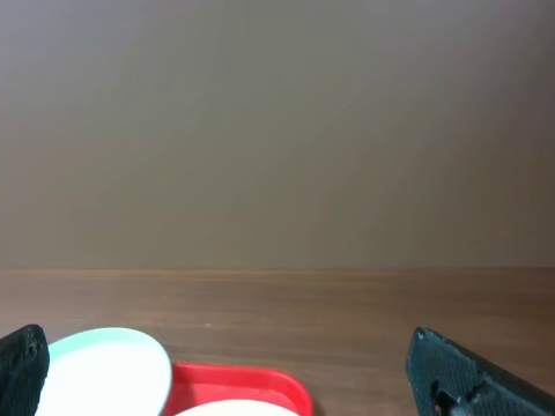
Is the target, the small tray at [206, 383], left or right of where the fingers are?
left
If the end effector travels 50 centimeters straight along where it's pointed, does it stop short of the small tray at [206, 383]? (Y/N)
N
